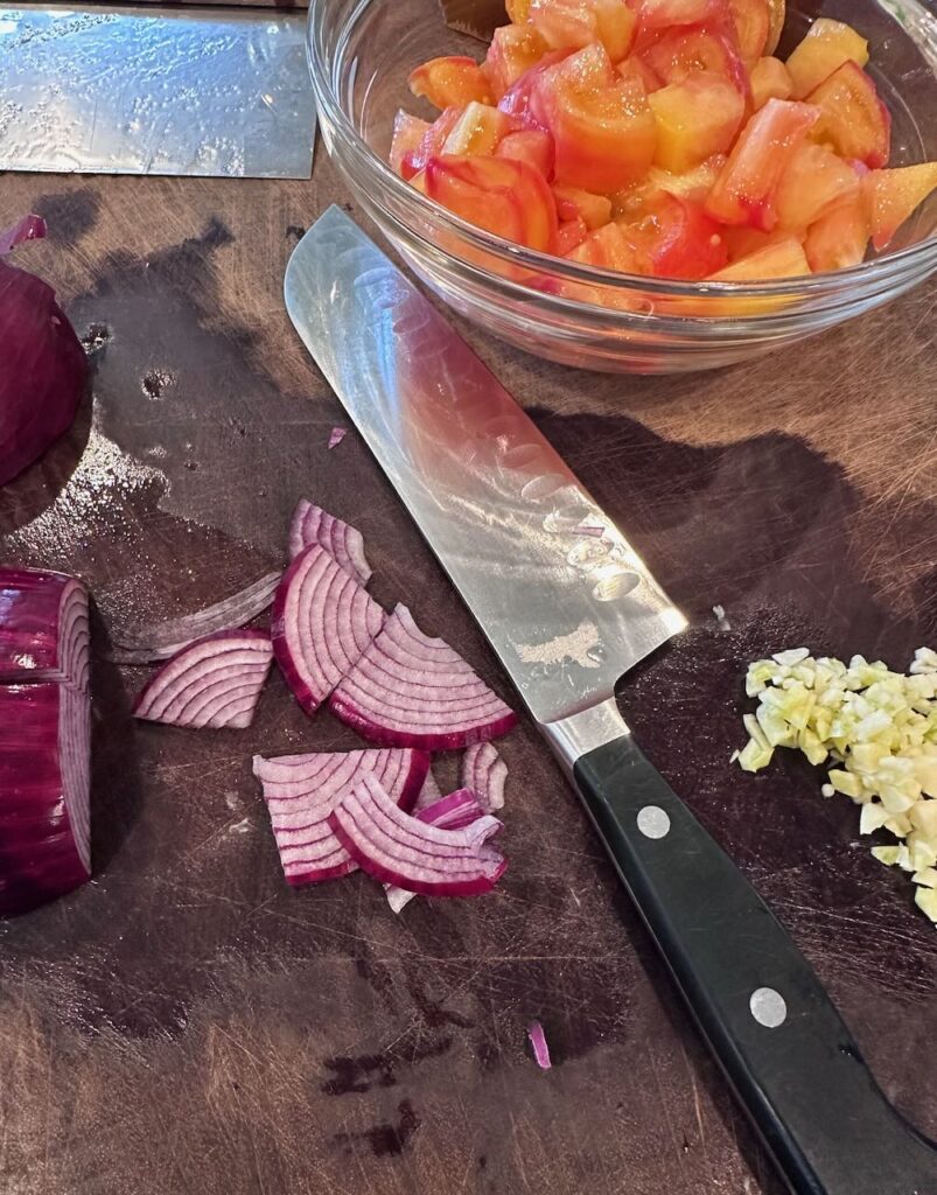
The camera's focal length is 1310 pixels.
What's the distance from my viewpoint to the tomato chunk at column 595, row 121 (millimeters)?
about 281 mm

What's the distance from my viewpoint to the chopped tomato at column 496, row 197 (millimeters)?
about 279 mm

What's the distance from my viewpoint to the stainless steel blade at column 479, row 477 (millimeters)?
about 304 mm

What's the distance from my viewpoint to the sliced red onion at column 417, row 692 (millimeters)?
about 288 mm

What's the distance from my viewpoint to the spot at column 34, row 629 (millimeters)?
about 273 mm

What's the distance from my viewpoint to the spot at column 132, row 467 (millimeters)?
about 316 mm

